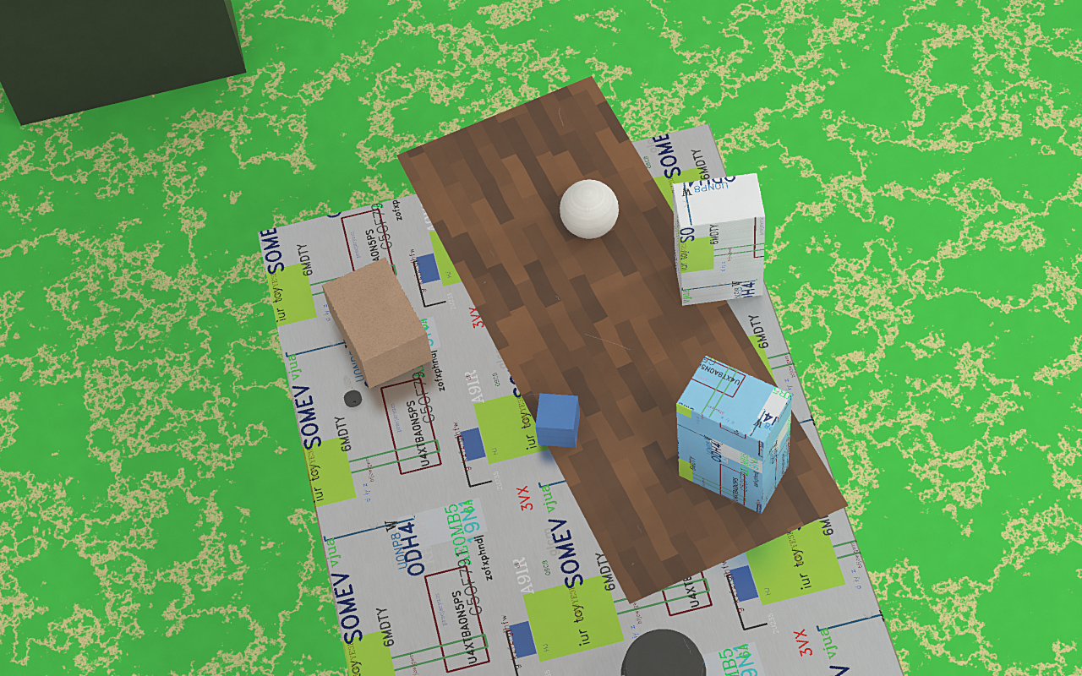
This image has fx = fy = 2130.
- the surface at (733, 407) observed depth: 2.13 m
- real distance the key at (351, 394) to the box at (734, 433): 0.46 m
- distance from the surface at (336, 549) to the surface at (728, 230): 0.53 m
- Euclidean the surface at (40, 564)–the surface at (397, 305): 1.09 m
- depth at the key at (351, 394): 2.35 m
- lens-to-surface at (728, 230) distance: 2.26 m
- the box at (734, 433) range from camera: 2.12 m
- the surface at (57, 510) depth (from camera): 3.21 m
